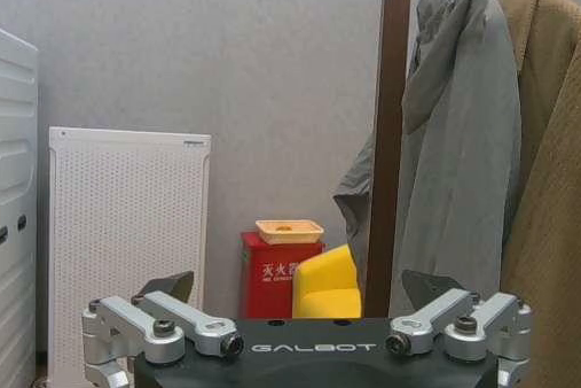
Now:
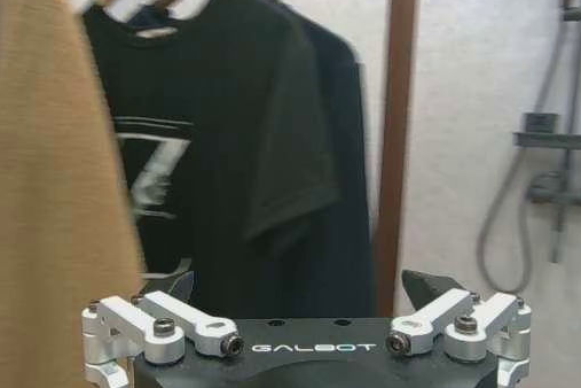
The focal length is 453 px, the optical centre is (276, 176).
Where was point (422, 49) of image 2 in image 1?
out of view
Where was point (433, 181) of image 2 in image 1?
out of view
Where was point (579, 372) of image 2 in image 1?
out of view
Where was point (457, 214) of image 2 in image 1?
out of view
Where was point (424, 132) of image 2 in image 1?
out of view
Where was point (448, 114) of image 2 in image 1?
out of view
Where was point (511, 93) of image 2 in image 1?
out of view
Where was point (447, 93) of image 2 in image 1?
out of view
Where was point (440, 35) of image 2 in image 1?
out of view
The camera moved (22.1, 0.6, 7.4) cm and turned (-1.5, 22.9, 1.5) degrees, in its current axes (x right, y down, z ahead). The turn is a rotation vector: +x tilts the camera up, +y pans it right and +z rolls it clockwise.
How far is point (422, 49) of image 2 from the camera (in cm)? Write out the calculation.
In image 1: out of view, so can't triangulate
Depth by eye ≈ 153.1 cm
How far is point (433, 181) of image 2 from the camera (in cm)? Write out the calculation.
In image 1: out of view, so can't triangulate
Depth by eye ≈ 153.4 cm
